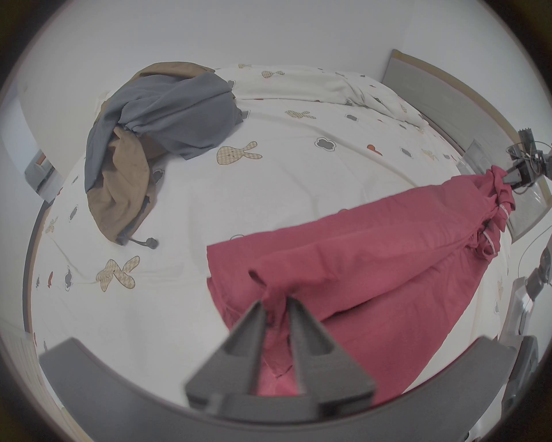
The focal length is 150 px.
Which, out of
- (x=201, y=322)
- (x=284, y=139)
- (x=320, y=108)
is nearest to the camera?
(x=201, y=322)

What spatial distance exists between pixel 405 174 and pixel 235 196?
342 mm

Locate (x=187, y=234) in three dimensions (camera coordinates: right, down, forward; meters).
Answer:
(-0.108, 0.015, 0.165)

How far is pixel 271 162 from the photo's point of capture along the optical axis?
0.237 metres

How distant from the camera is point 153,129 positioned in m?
0.161

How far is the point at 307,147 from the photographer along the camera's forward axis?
266 millimetres

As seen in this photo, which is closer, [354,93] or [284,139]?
[284,139]

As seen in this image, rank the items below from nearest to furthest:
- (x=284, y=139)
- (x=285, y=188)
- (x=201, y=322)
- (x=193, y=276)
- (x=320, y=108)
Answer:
(x=201, y=322), (x=193, y=276), (x=285, y=188), (x=284, y=139), (x=320, y=108)

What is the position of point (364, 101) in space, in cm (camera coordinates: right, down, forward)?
(35.1, -48.1, 44.0)

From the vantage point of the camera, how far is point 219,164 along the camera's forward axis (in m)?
0.231

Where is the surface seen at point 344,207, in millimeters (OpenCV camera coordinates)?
(94, -19, 194)

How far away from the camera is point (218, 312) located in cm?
12.3

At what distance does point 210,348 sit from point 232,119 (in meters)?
0.369

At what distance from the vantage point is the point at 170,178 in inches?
8.32

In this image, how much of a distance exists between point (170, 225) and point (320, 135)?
12.99 inches

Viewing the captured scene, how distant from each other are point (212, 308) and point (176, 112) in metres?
0.271

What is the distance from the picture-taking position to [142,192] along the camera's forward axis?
0.171 m

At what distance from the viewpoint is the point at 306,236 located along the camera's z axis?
0.144 meters

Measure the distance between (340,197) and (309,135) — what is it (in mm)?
175

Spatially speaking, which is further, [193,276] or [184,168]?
[184,168]

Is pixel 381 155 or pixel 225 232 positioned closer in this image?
pixel 225 232

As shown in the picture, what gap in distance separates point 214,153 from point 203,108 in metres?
0.081

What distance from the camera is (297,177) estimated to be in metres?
0.220
